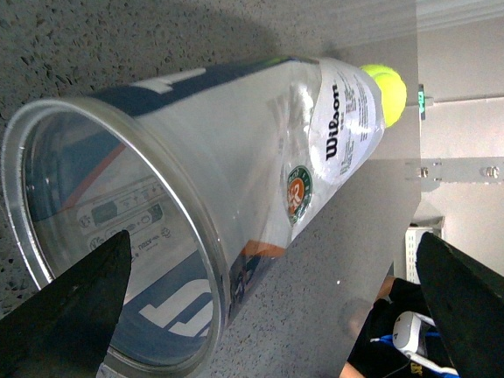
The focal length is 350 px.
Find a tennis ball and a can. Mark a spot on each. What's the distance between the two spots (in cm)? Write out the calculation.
Tennis ball: pixel (391, 85), depth: about 32.7 cm
Can: pixel (213, 163), depth: about 8.5 cm
Offset across the image: about 17.0 cm
Depth offset = 32.7 - 8.5 = 24.2 cm
Straight-line distance = sqrt(offset across the image^2 + depth offset^2) = sqrt(17.0^2 + 24.2^2) = 29.6 cm
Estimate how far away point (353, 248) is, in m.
0.435
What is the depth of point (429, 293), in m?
0.094
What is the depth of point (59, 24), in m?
0.115
